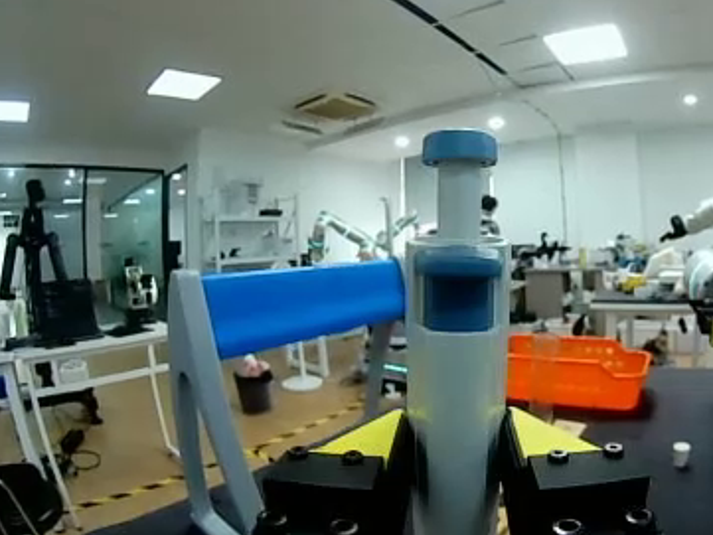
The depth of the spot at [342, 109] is 444cm.
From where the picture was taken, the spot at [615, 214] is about 441cm away.
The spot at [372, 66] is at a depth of 336cm.
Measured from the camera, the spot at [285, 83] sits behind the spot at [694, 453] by 332cm.
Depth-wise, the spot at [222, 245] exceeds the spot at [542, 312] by 86cm.
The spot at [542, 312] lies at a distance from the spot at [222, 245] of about 367cm.
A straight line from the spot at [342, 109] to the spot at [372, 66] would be 112cm long.
